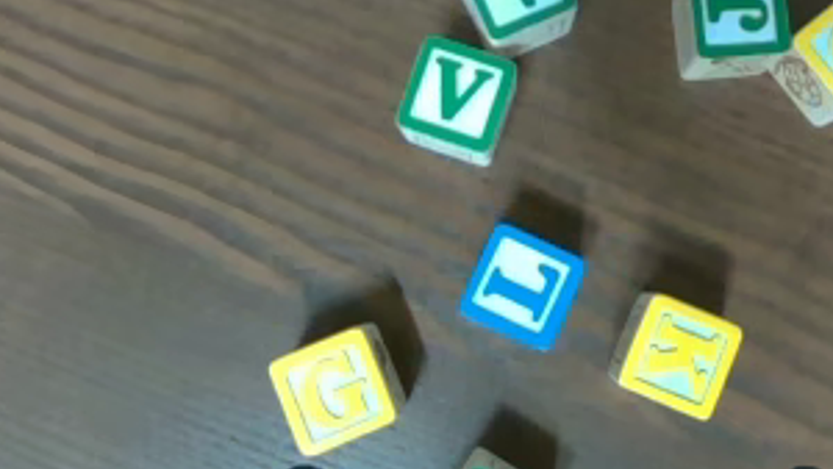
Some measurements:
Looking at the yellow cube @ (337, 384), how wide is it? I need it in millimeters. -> Approximately 33 millimeters.
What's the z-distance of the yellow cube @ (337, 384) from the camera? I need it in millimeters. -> 266 millimeters or so.
